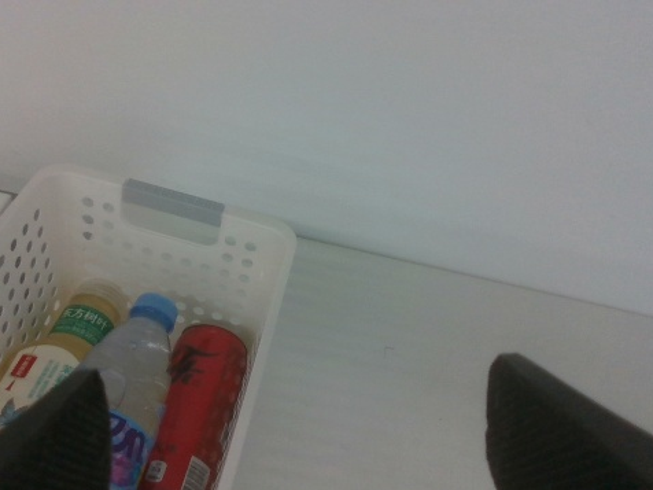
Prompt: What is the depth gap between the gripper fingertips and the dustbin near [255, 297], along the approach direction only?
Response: 331 mm

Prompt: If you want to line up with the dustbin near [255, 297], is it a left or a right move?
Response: Left

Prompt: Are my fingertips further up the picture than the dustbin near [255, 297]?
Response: No

